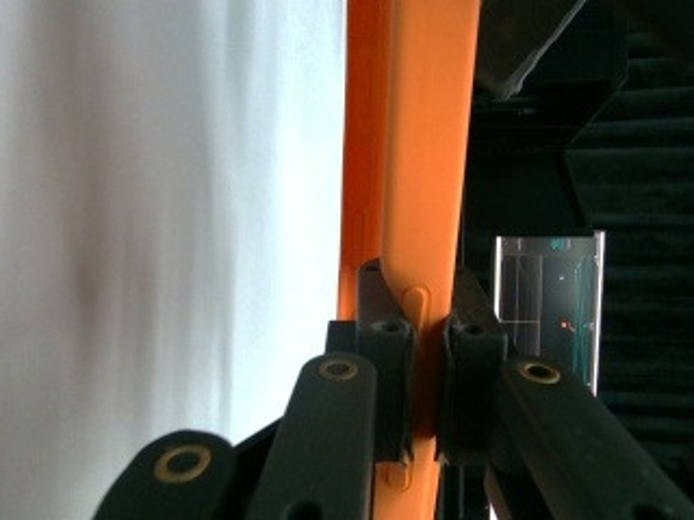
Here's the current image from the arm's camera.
I'm trying to figure out if the spot at (61, 334) or the spot at (541, 284) is closer to the camera. Which? the spot at (61, 334)
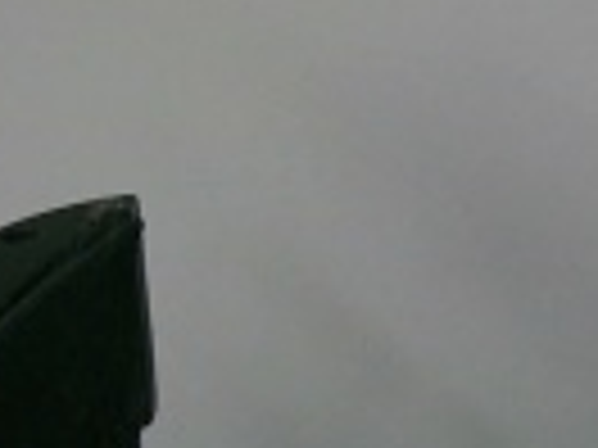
I'm trying to figure out if the spot at (319, 65) or the spot at (24, 423) is closer to the camera. Which? the spot at (24, 423)
